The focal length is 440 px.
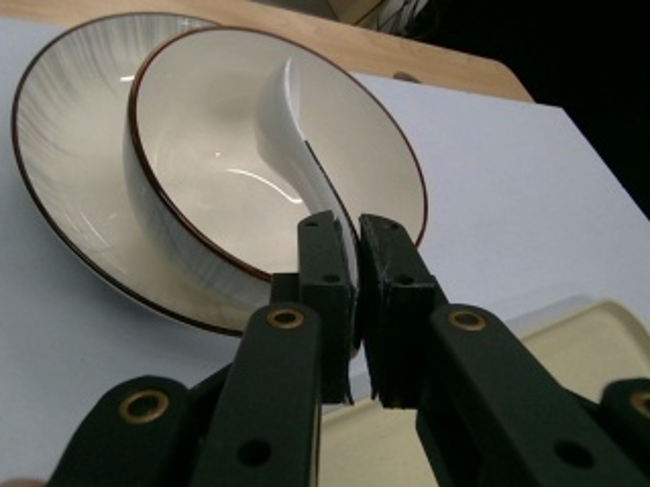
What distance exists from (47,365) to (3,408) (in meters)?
0.017

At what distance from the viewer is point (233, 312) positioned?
0.509ft

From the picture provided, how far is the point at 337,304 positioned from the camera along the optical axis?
0.266 feet

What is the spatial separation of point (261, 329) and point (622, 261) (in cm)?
44.4

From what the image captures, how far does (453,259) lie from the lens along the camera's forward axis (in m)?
0.289

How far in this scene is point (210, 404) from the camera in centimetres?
6.6

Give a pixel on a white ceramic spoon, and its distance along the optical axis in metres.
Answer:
[292, 127], 0.144 metres

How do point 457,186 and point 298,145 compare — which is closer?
point 298,145

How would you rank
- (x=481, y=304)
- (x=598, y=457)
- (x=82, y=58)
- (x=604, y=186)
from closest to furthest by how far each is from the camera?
(x=598, y=457), (x=82, y=58), (x=481, y=304), (x=604, y=186)

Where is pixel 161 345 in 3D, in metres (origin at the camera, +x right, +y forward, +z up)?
(-0.063, 0.168, -0.039)

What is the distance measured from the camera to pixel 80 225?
0.161 metres

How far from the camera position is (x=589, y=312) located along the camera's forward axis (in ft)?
1.068

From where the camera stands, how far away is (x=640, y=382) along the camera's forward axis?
0.206 ft

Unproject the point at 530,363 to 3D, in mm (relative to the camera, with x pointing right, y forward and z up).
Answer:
(29, 64, -17)

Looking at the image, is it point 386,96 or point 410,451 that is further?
point 386,96

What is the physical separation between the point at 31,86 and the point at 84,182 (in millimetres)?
40

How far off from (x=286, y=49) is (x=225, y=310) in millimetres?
109

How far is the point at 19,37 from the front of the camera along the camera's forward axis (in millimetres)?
208

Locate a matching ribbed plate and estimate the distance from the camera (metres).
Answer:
[64,123], 0.177 metres

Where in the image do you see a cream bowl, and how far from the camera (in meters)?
(208,153), 0.197 meters
